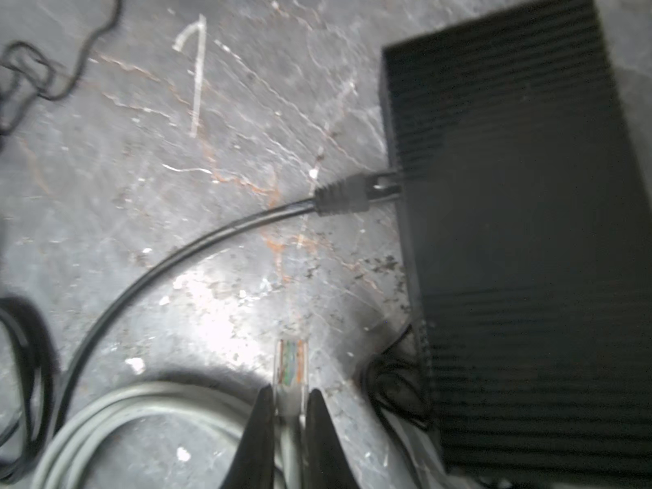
distance pixel [604, 360] and pixel [465, 440]
Give it in cm.
Answer: 4.5 centimeters.
distance pixel [125, 162] and pixel [584, 176]
Give it in cm.
Answer: 21.7 centimeters.
distance pixel [617, 282] and pixel [44, 309]
Give it in cm.
Answer: 28.1 centimeters.
What's the z-distance of pixel [157, 41] from the camera, in cm?
Answer: 16.2 centimeters.
How far into the scene is pixel [465, 440], counting from the camera, in cm?
Answer: 9.0 centimeters.
What's the depth of pixel [604, 360] in this frame, in cm?
Answer: 9.0 centimeters.
